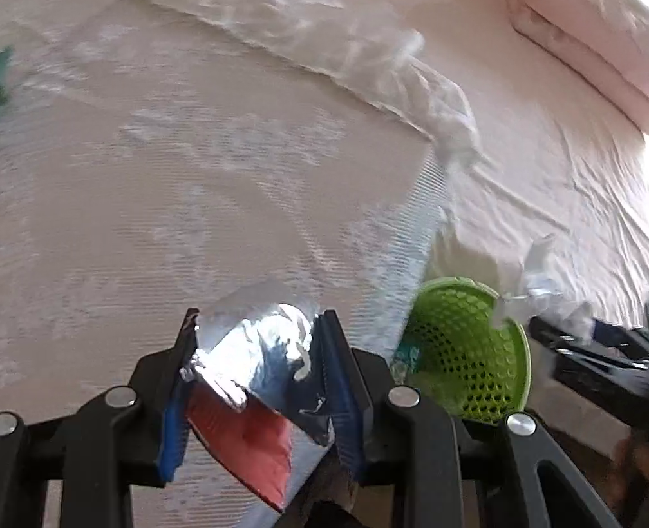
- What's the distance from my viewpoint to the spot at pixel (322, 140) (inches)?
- 9.6 inches
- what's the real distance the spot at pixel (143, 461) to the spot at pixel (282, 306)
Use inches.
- 2.4 inches
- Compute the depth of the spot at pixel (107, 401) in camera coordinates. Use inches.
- 2.8 inches
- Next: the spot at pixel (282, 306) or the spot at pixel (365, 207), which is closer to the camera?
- the spot at pixel (282, 306)
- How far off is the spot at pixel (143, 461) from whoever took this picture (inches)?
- 2.4 inches
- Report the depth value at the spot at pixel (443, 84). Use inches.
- 11.2 inches
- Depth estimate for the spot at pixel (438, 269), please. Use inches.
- 24.4 inches
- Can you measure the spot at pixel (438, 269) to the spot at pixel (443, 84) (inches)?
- 14.8 inches
